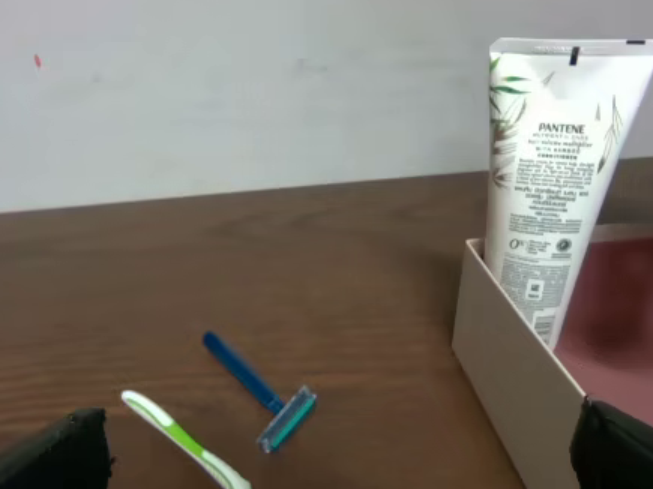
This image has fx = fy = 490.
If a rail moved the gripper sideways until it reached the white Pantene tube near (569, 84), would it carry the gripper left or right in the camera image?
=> right
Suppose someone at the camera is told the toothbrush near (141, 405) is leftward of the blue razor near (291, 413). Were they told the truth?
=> yes
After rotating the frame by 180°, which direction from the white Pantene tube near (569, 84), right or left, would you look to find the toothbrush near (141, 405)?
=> right
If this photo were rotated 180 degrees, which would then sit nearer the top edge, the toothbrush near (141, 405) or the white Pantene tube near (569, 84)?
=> the toothbrush
